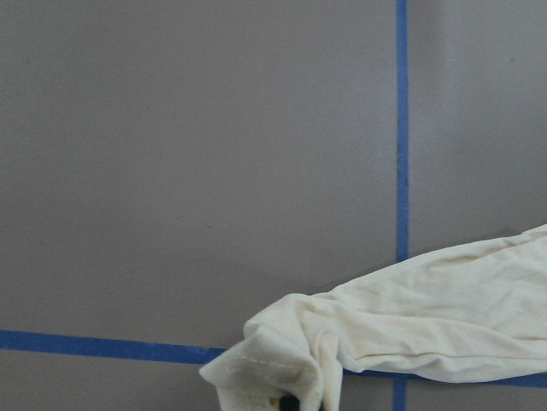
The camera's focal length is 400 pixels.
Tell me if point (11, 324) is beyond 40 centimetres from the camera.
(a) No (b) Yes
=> (a)
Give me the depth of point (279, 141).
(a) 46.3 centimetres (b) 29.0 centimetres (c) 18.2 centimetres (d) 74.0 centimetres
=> (b)
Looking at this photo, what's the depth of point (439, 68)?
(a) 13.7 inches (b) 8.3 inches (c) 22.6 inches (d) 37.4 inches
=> (a)
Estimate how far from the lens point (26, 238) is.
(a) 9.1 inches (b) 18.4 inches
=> (a)
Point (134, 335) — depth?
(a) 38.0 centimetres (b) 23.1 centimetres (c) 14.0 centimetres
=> (b)
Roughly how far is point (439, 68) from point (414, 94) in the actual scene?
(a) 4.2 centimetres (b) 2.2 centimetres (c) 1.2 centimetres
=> (a)
